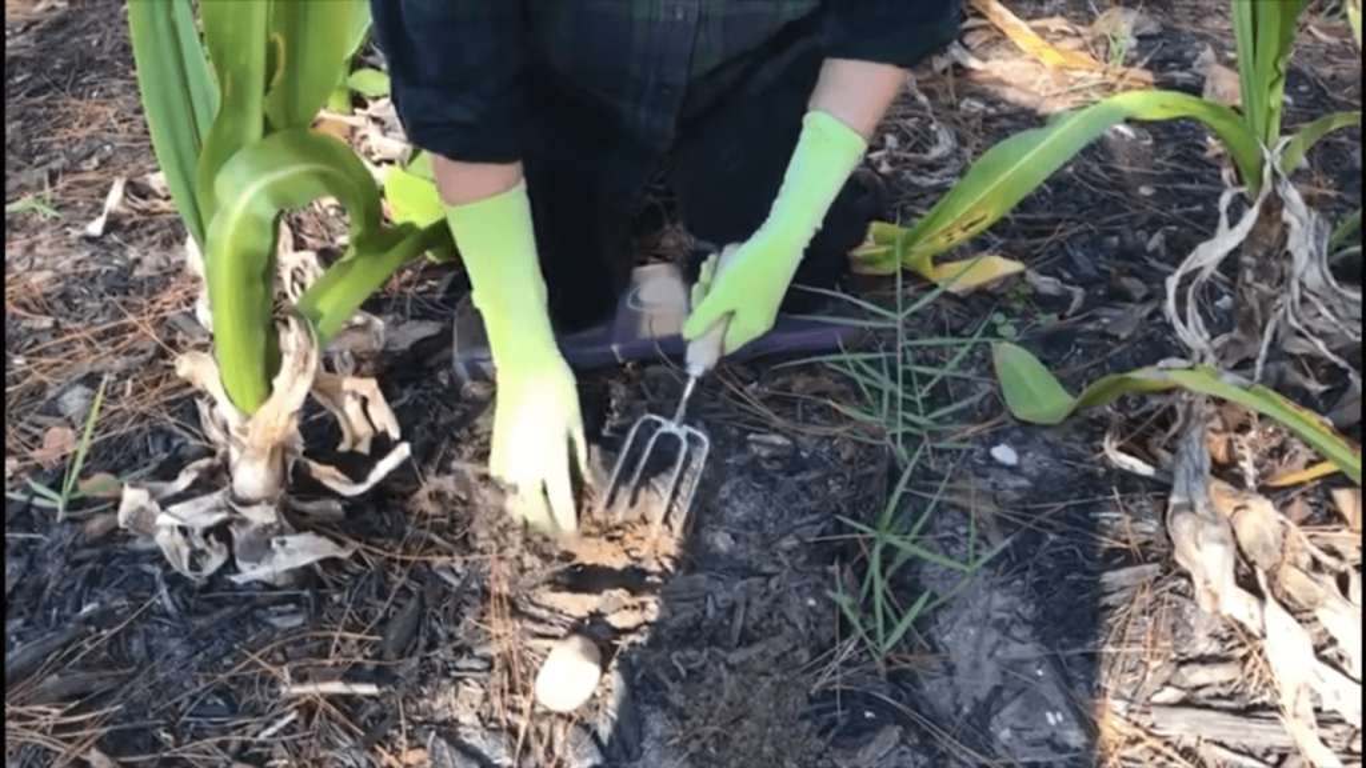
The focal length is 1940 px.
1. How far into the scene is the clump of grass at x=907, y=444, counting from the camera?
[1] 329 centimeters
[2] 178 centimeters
2
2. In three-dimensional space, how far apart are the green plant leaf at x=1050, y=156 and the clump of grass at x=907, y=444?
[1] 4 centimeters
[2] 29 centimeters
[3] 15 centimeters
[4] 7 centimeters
2
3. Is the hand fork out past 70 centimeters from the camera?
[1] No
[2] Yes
2
